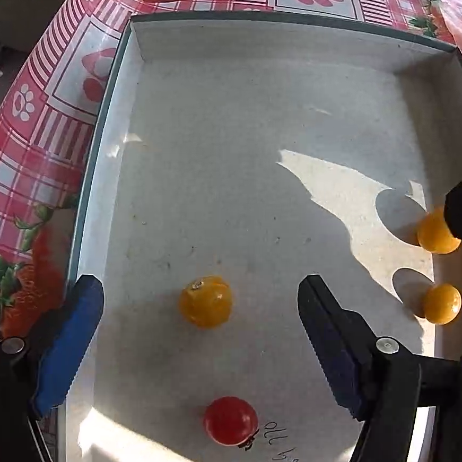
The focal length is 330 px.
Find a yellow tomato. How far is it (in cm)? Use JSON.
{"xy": [205, 301], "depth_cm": 12.2}
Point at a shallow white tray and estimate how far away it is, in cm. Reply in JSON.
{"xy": [143, 42], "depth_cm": 17.8}
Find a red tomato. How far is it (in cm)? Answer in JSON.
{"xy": [229, 420], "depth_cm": 10.4}
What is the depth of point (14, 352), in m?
0.069
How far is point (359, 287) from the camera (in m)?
0.134
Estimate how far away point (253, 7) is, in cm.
21.4
